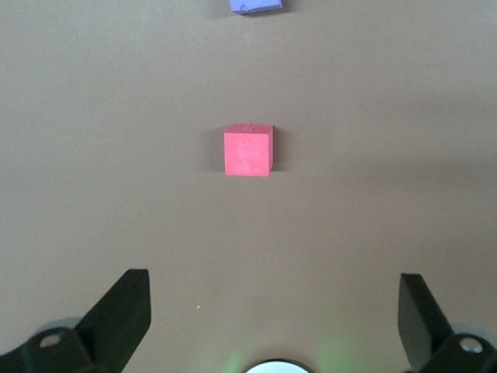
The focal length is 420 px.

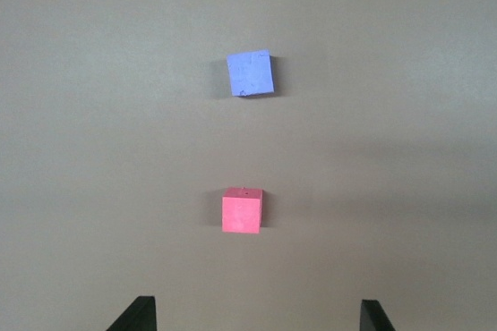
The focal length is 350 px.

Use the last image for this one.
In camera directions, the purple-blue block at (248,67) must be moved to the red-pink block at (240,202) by 0.02 m to the left, 0.20 m down and 0.05 m forward.
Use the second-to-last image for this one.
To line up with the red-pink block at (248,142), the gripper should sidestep left.
